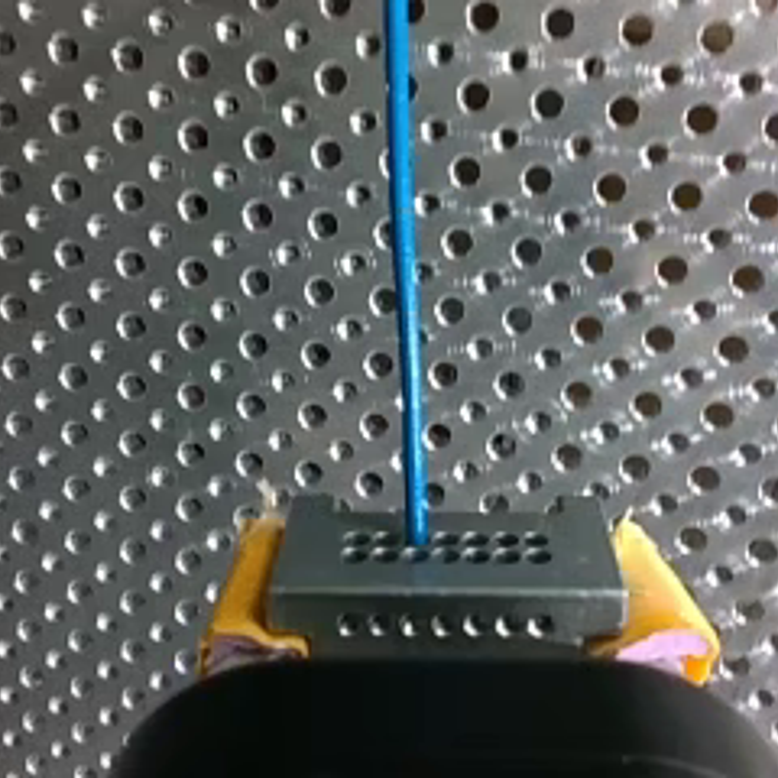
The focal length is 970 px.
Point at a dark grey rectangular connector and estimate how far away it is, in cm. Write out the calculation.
Pixel: (510, 588)
Opposite edges: (274, 576), (620, 580)
Apparent span = sqrt((620 - 274)^2 + (580 - 576)^2) = 346 px
Actual span ≈ 4.1 cm
Distance from the camera = focal length * actual span / apparent span = 970 * 4.1 / 346 = 11.5 cm
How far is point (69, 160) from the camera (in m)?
0.293
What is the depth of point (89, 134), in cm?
28.9
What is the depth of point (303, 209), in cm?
28.4
